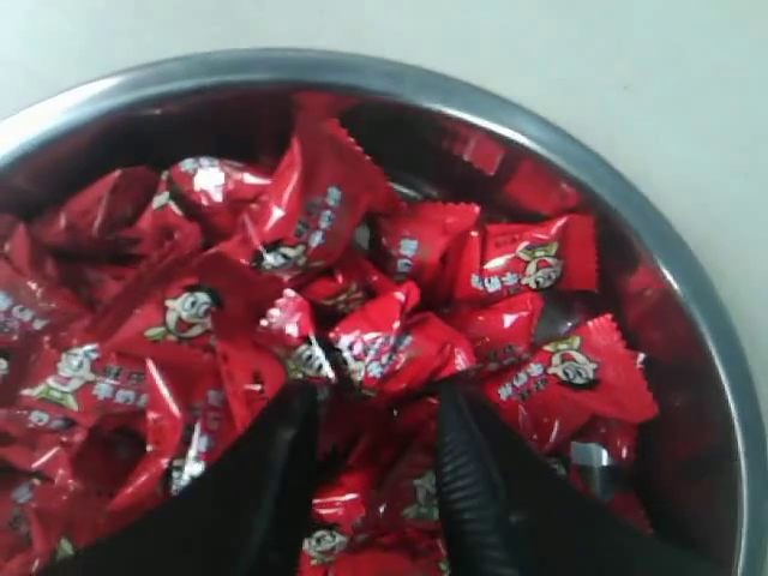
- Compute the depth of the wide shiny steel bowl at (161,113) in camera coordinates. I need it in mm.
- 129 millimetres
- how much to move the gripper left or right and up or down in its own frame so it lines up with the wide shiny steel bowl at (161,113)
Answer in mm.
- Left: 47 millimetres / up: 57 millimetres
